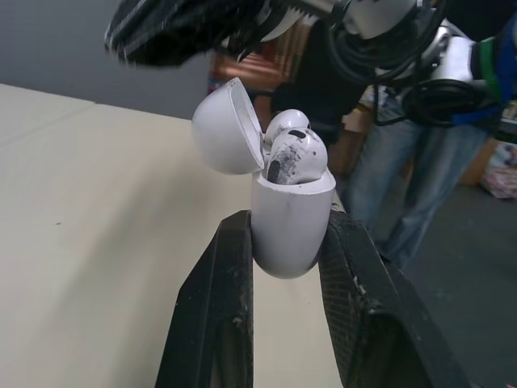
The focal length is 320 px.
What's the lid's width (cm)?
1.6
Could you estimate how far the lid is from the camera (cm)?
6.8
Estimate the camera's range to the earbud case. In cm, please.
7.1
